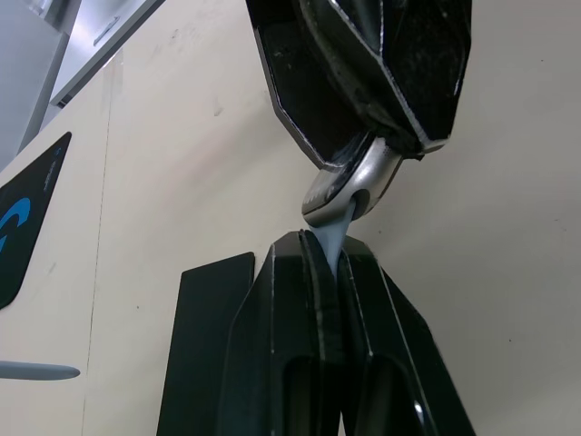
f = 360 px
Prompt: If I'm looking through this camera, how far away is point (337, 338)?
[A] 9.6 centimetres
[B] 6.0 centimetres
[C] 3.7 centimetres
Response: B

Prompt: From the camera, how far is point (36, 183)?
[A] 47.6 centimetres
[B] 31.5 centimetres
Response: A

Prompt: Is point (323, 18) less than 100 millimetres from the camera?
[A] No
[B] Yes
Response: B

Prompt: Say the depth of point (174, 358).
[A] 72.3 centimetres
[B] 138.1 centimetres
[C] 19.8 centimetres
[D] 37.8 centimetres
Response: C

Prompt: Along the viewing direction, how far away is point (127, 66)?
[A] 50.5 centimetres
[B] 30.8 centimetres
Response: A

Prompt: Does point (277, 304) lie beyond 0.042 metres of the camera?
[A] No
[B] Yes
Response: B

